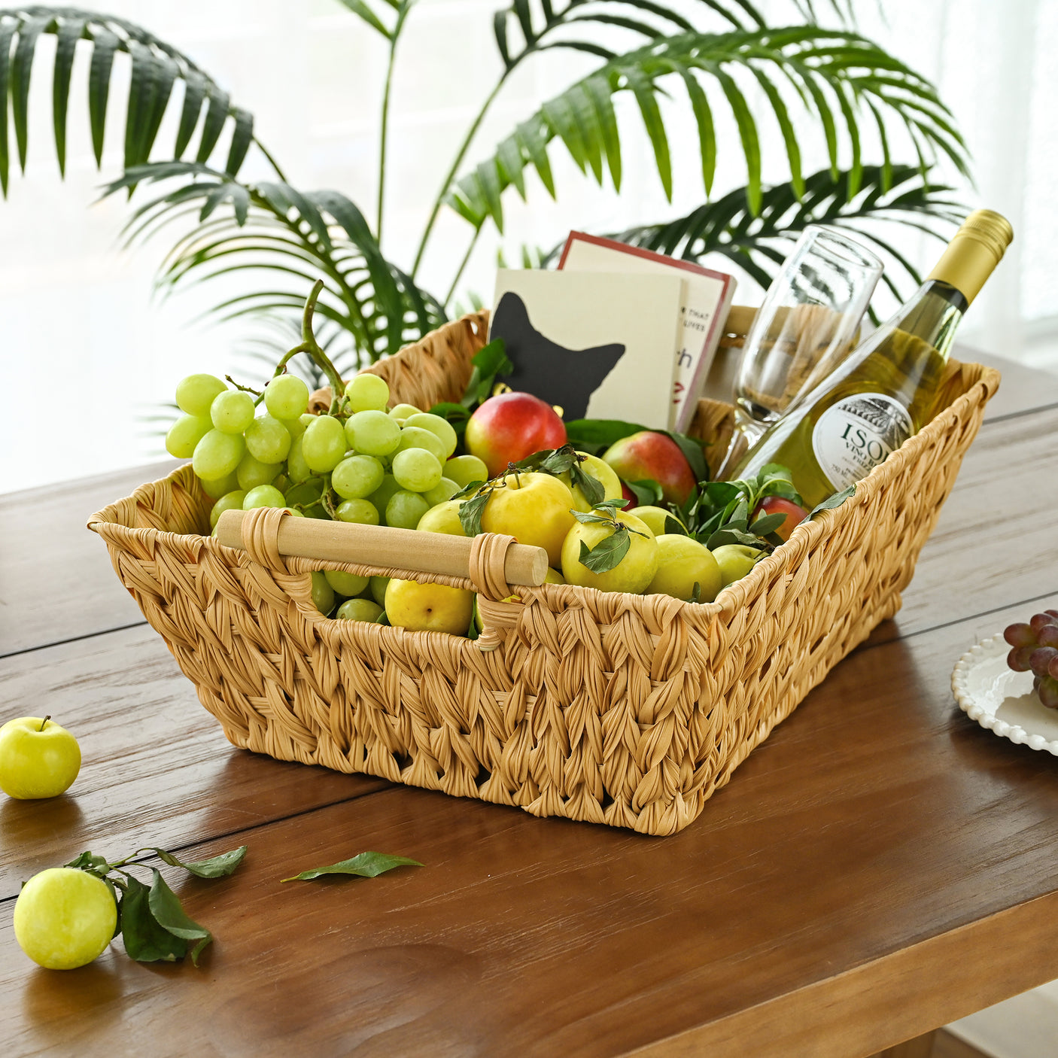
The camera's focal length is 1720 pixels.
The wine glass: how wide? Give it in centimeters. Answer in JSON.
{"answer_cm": 5.4}

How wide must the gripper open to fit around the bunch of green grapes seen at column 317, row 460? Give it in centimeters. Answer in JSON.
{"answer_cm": 13.9}

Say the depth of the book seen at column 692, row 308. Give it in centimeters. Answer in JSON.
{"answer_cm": 102.0}

